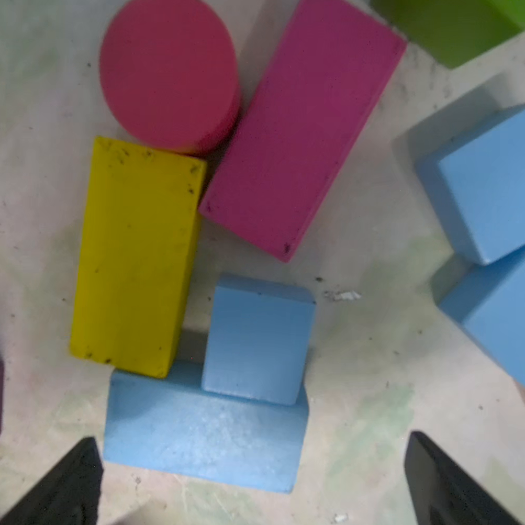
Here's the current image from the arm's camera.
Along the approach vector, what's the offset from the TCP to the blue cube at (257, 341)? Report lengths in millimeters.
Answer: It's 17 millimeters.
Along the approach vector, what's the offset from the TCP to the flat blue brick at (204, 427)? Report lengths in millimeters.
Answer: It's 9 millimeters.
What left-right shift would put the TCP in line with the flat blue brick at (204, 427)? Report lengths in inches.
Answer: From here, 0.5 inches left.
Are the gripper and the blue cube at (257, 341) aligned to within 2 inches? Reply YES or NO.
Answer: YES
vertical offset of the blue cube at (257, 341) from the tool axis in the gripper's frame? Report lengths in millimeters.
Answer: It's 21 millimeters up.
